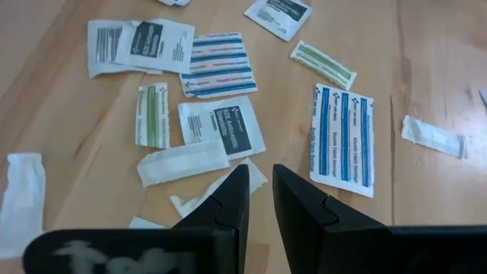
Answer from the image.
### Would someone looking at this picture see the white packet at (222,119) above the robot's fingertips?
Yes

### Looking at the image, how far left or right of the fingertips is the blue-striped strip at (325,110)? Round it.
Right by 2 inches

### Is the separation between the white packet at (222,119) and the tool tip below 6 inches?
Yes

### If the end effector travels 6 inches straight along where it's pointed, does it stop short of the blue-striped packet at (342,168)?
No

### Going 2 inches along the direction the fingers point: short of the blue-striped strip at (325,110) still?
Yes

